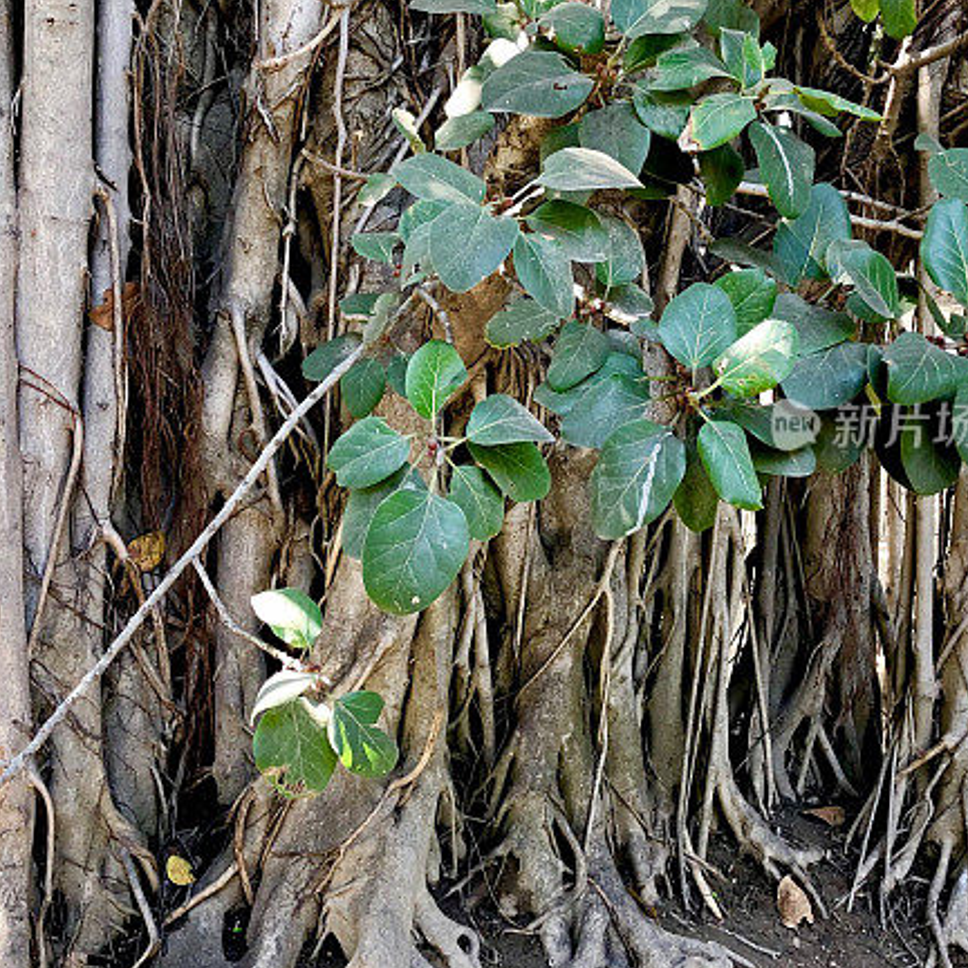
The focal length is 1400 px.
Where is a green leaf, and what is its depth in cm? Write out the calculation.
Location: (413, 550)
Endpoints: (384, 610), (438, 496)
Span in pixels = sqrt((438 - 384)^2 + (610 - 496)^2) = 126 px
Physical span: about 12.6 cm
Depth = focal length * physical span / span in pixels = 1400 * 12.6 / 126 = 140.0 cm
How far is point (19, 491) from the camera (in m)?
1.96
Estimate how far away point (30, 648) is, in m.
2.00
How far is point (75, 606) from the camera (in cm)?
204.0
